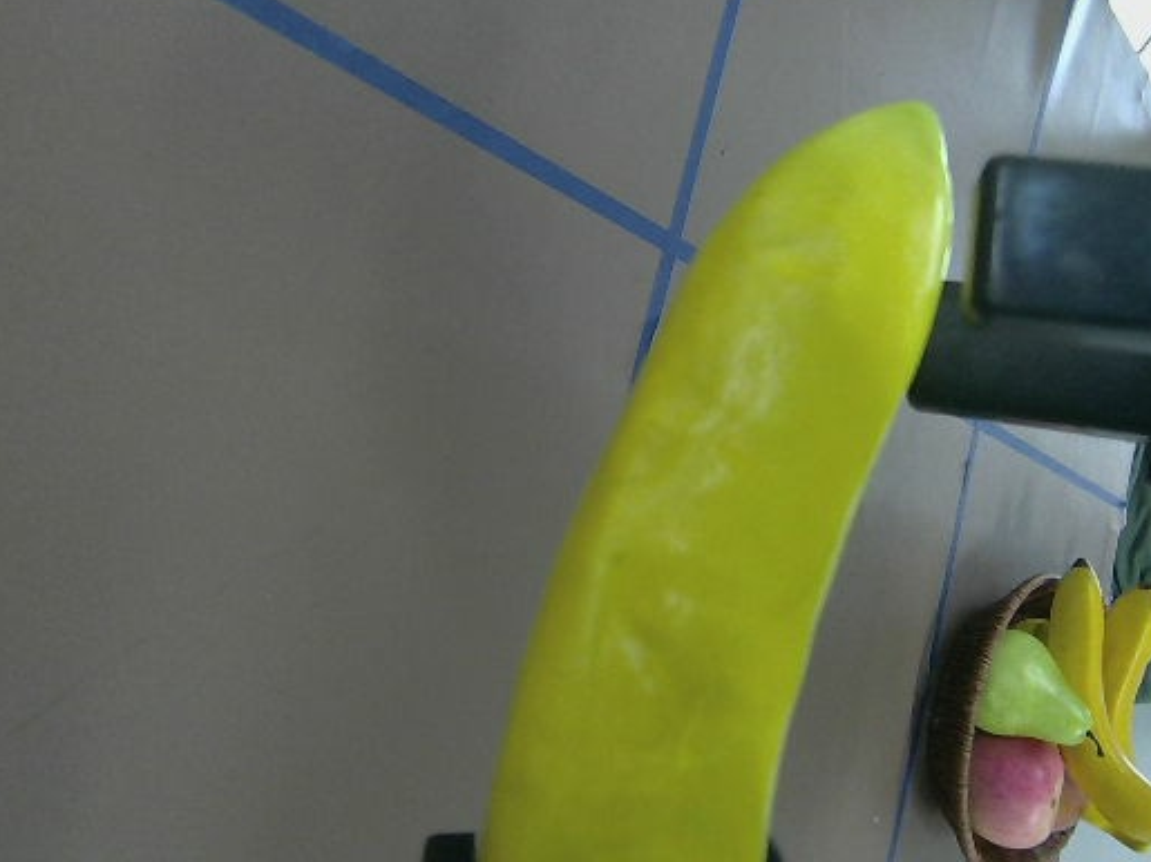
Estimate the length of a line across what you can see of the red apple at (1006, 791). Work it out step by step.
Actual size: about 6.1 cm
Edges: (970, 787), (1058, 797)
Size in the image = sqrt((1058 - 970)^2 + (797 - 787)^2) = 89 px
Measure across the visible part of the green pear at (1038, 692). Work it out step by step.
Actual size: about 6.1 cm
Edges: (1032, 735), (1046, 649)
Size in the image = sqrt((1046 - 1032)^2 + (735 - 649)^2) = 87 px
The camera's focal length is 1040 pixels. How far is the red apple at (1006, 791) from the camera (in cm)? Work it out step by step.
Distance from the camera = focal length * actual size / size in the image = 1040 * 6.1 / 89 = 71.3 cm
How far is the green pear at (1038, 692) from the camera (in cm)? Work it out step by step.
Distance from the camera = focal length * actual size / size in the image = 1040 * 6.1 / 87 = 72.9 cm
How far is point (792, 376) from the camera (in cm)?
14.2
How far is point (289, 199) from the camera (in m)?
0.355
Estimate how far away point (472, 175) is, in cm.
41.0
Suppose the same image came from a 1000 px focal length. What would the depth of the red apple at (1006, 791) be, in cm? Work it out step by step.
Distance from the camera = focal length * actual size / size in the image = 1000 * 6.1 / 89 = 68.5 cm
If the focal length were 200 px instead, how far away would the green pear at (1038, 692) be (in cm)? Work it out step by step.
Distance from the camera = focal length * actual size / size in the image = 200 * 6.1 / 87 = 14.0 cm
